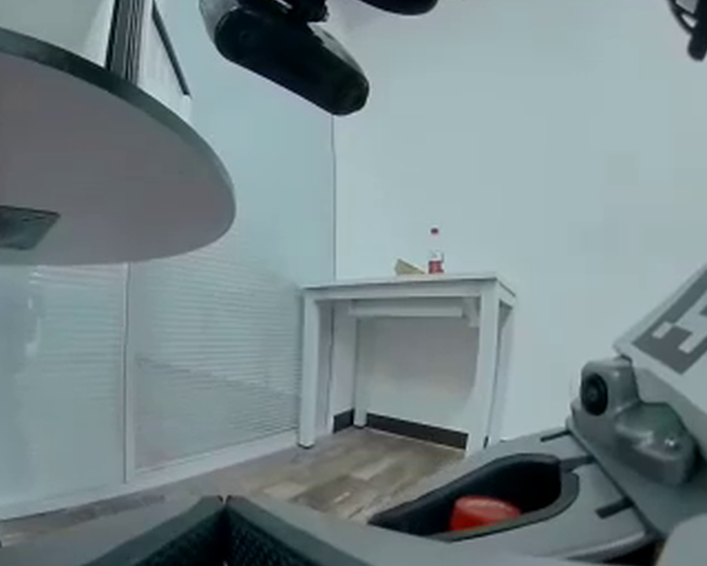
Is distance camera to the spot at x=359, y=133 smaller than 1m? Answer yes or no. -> No.
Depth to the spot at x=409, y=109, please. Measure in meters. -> 1.82m.
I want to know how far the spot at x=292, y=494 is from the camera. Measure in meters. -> 0.94m.
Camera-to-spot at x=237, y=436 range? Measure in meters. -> 1.13m.
